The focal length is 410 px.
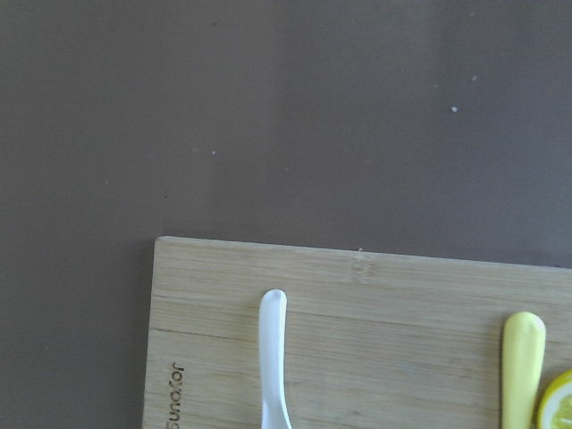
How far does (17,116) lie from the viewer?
32.8 centimetres

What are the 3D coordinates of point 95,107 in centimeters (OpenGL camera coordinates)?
(-14.7, 8.1, -31.6)

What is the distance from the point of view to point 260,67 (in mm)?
294

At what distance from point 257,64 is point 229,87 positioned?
0.085 ft

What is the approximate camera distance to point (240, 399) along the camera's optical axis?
0.274 meters

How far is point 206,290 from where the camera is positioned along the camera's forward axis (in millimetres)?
281

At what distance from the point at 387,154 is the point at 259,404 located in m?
0.186

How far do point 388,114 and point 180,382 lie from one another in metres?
0.230

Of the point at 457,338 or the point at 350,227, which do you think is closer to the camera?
the point at 457,338

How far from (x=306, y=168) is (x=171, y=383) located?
0.175 metres

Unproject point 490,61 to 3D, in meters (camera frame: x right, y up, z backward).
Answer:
(0.131, 0.098, -0.267)

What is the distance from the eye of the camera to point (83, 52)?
0.319 m

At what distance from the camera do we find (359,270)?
263 mm

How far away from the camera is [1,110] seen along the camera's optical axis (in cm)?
33.1

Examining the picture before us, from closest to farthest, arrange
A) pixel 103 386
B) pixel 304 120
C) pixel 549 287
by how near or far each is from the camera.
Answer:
pixel 549 287, pixel 304 120, pixel 103 386

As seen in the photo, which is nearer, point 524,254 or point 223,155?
point 524,254

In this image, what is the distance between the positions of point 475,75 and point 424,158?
0.062m

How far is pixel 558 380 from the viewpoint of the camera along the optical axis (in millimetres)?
233

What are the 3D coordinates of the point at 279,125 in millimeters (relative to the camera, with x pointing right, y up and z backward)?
(-6, 62, -290)

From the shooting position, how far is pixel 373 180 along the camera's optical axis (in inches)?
10.96

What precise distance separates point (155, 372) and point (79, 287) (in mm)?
91

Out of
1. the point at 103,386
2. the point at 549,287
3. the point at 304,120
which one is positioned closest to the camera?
the point at 549,287

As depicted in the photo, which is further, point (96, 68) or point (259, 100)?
point (96, 68)
